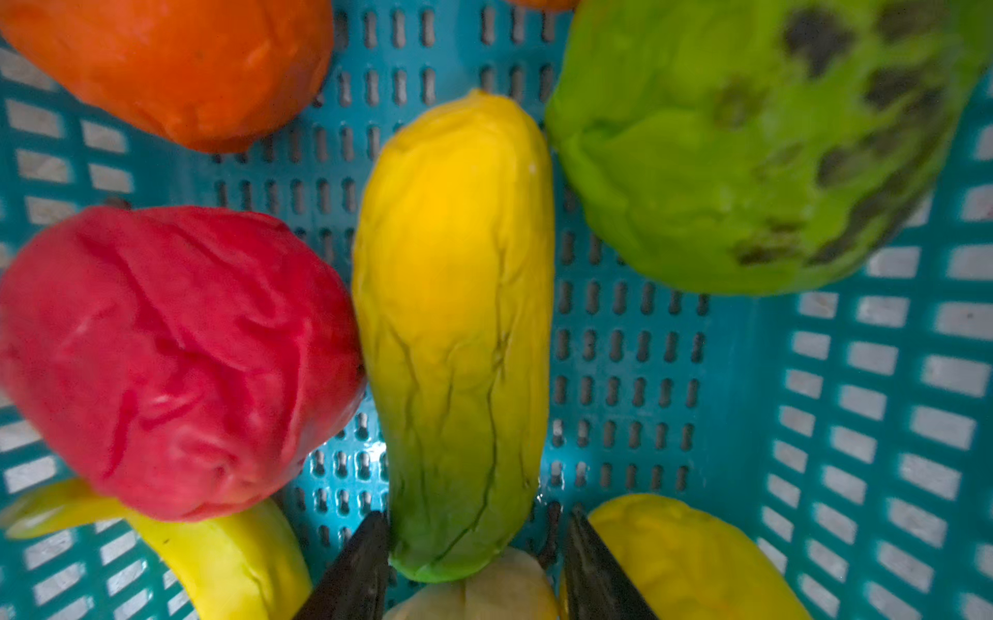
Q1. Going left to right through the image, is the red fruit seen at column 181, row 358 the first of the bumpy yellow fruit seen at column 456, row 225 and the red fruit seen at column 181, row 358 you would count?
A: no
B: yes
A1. B: yes

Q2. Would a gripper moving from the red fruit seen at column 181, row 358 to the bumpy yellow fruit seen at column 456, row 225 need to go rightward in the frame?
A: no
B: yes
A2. B: yes

